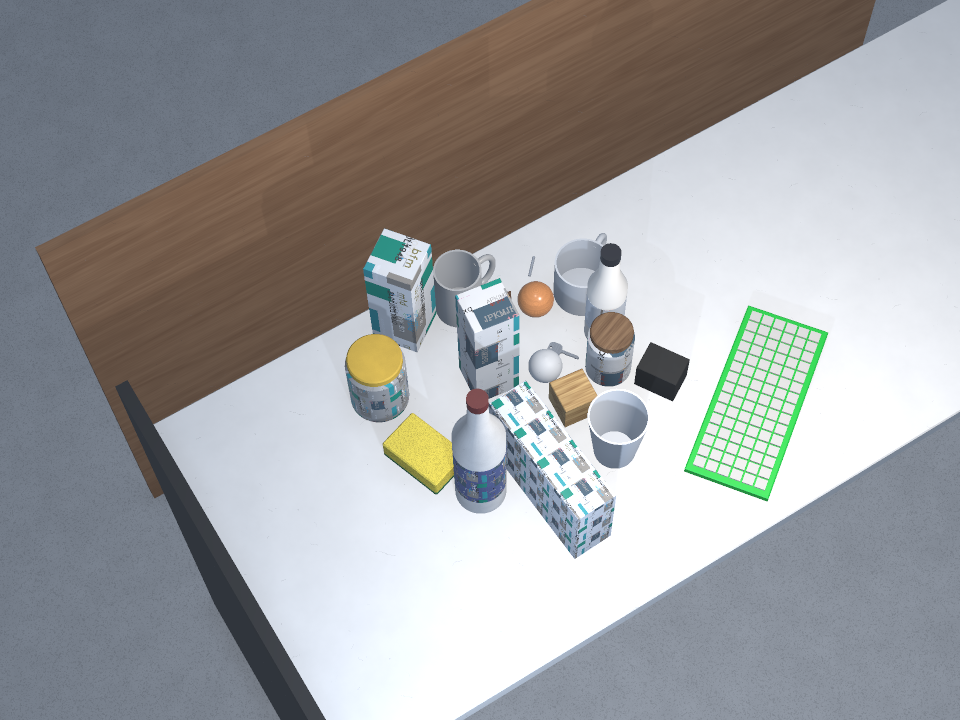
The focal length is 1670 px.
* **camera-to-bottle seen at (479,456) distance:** 2.30 meters
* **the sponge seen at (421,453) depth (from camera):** 2.47 meters
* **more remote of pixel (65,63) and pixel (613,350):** pixel (65,63)
